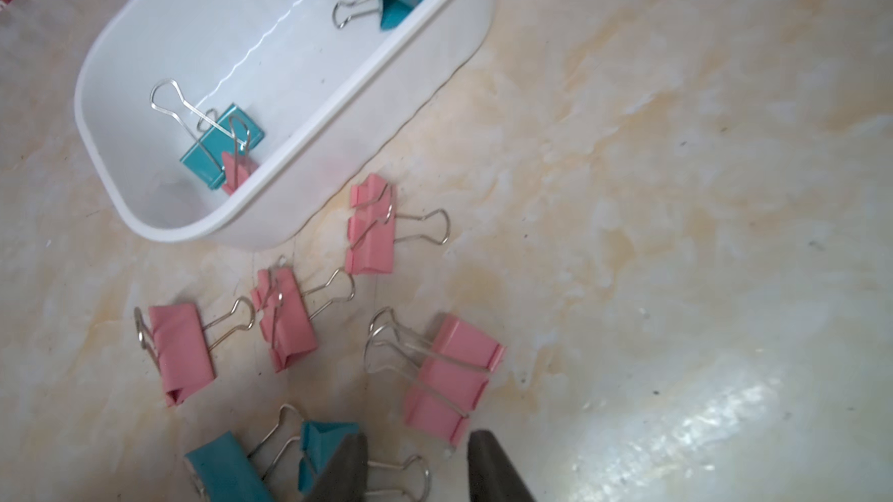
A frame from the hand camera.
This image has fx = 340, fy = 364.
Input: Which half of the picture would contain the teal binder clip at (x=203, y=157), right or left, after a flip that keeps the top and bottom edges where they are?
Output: right
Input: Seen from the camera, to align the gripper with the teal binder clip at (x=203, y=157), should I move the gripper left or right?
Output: left
